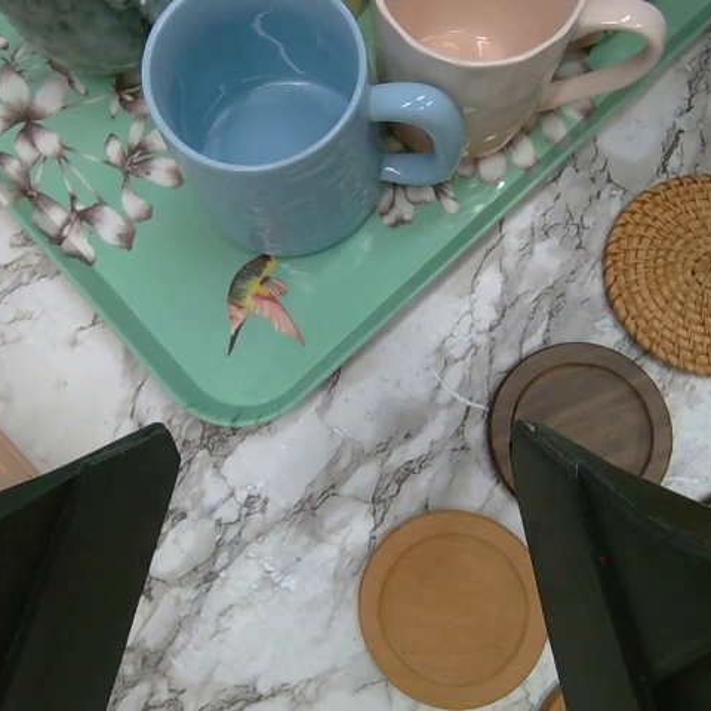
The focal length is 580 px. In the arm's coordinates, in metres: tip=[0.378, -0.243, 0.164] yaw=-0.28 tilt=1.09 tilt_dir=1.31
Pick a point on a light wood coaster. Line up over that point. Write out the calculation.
Light wood coaster: at (454, 608)
Where the gripper would land: (367, 461)
Gap right in the picture: about 0.041 m
Gap up in the picture: about -0.069 m
Picture right, in the arm's axes = (cos(yaw), sin(yaw)) = (cos(-0.28), sin(-0.28)) = (0.961, -0.276)
Picture up, in the arm's axes = (-sin(yaw), cos(yaw)) = (0.276, 0.961)
Move = gap right * picture right + gap up * picture up = 0.041 * (0.961, -0.276) + (-0.069) * (0.276, 0.961) = (0.020, -0.078) m
Target = tip + move = (0.378, -0.243) + (0.020, -0.078) = (0.398, -0.321) m
Length of the move = sqrt(0.020^2 + (-0.078)^2) = 0.081 m
Lined up before moving (within 0.02 m)? 0.081 >= 0.02, so no
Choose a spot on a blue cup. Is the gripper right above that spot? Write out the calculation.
Blue cup: at (261, 125)
Where the gripper would land: (367, 461)
Gap right in the picture: about -0.054 m
Gap up in the picture: about 0.176 m
Picture right, in the arm's axes = (cos(yaw), sin(yaw)) = (cos(-0.28), sin(-0.28)) = (0.961, -0.276)
Picture up, in the arm's axes = (-sin(yaw), cos(yaw)) = (0.276, 0.961)
Move = gap right * picture right + gap up * picture up = -0.054 * (0.961, -0.276) + 0.176 * (0.276, 0.961) = (-0.003, 0.184) m
Target = tip + move = (0.378, -0.243) + (-0.003, 0.184) = (0.375, -0.059) m
Length of the move = sqrt((-0.003)^2 + 0.184^2) = 0.184 m
Lined up (within 0.02 m)? 0.184 >= 0.02, so no
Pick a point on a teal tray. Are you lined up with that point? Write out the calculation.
Teal tray: at (187, 334)
Where the gripper would land: (367, 461)
Gap right in the picture: about -0.093 m
Gap up in the picture: about 0.066 m
Picture right, in the arm's axes = (cos(yaw), sin(yaw)) = (cos(-0.28), sin(-0.28)) = (0.961, -0.276)
Picture up, in the arm's axes = (-sin(yaw), cos(yaw)) = (0.276, 0.961)
Move = gap right * picture right + gap up * picture up = -0.093 * (0.961, -0.276) + 0.066 * (0.276, 0.961) = (-0.071, 0.089) m
Target = tip + move = (0.378, -0.243) + (-0.071, 0.089) = (0.307, -0.154) m
Length of the move = sqrt((-0.071)^2 + 0.089^2) = 0.114 m
Lined up (within 0.02 m)? 0.114 >= 0.02, so no
